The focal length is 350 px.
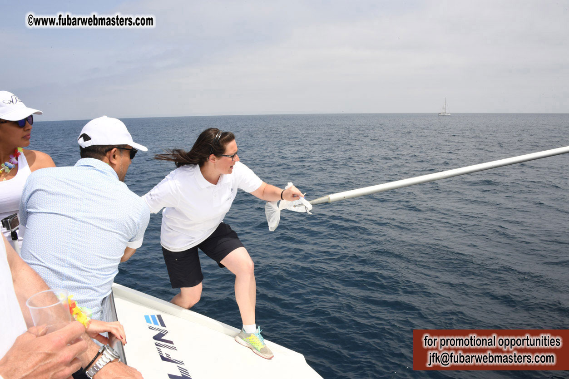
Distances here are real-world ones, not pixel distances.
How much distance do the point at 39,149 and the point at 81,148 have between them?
49.3 meters

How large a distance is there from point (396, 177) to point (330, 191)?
671cm

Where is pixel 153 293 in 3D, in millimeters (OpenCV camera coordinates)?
(-2914, 2317, 7859)

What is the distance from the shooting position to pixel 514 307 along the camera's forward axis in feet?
23.3

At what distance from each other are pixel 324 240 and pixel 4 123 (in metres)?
9.14

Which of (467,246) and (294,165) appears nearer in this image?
(467,246)

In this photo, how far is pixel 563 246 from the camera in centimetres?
1042

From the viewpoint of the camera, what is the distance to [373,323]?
6.55 m

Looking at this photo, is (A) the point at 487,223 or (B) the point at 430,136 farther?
(B) the point at 430,136

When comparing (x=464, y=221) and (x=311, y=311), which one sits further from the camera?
(x=464, y=221)

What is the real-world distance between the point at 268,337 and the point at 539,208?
559 inches

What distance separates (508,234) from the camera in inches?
457

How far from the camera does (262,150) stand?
1465 inches

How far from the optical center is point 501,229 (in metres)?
12.1

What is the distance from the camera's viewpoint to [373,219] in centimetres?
1338

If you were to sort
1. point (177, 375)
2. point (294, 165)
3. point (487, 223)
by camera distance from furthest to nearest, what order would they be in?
1. point (294, 165)
2. point (487, 223)
3. point (177, 375)

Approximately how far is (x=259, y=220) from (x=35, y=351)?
1205cm

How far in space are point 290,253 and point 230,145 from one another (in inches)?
278

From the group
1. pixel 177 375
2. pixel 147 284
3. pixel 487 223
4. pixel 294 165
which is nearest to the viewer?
pixel 177 375

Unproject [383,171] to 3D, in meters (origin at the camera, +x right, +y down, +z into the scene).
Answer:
(6.92, -1.24, 24.64)

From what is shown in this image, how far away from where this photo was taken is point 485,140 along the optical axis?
1919 inches

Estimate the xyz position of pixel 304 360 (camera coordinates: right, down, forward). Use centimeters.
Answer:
(19, 170, 352)

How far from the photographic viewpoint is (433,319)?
21.7 feet
